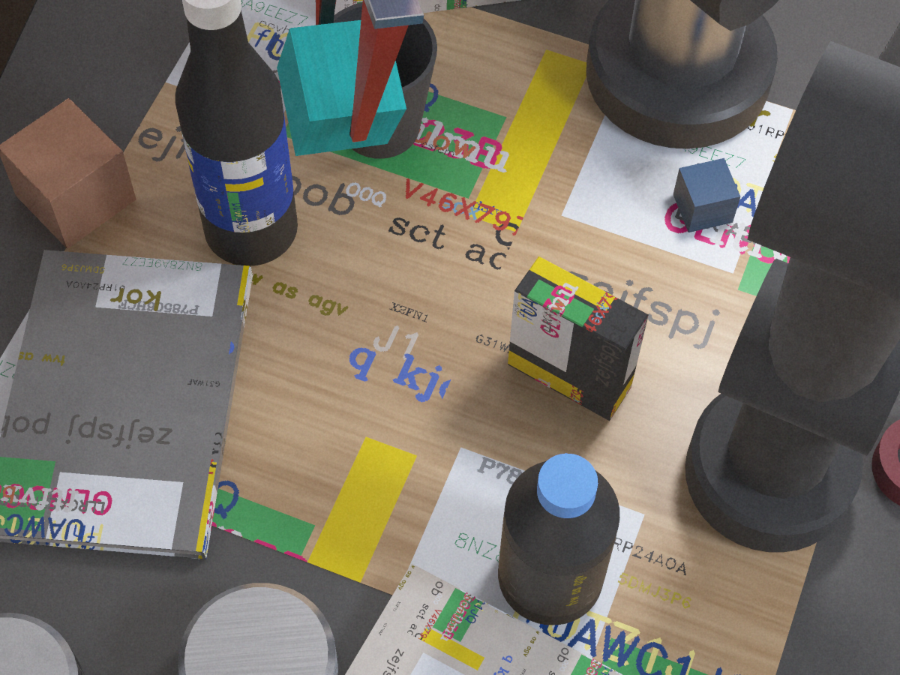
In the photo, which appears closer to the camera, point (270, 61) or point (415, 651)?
point (415, 651)

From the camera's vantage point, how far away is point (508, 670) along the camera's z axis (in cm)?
91.0

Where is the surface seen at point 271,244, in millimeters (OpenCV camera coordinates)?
(-111, -58, 1032)

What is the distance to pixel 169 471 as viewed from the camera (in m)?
0.965

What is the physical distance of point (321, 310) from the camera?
3.384ft

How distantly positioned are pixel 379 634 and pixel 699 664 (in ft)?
0.589

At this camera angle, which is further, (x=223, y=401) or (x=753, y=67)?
(x=753, y=67)

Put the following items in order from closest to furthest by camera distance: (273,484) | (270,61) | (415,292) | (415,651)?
(415,651)
(273,484)
(415,292)
(270,61)

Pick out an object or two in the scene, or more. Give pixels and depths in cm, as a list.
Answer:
- bottle [557, 540]: 84.6 cm

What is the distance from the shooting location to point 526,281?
0.936 m

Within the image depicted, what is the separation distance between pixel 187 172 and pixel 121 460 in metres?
0.212

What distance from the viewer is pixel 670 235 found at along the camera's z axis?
106.1 cm

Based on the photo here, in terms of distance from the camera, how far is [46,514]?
95.1 cm

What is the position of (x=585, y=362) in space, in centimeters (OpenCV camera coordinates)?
(7.8, 1.4, 95.5)

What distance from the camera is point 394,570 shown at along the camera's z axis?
37.40 inches

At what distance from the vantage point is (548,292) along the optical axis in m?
0.933

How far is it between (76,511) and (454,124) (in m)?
0.357

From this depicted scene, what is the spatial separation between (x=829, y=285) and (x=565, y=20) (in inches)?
21.99
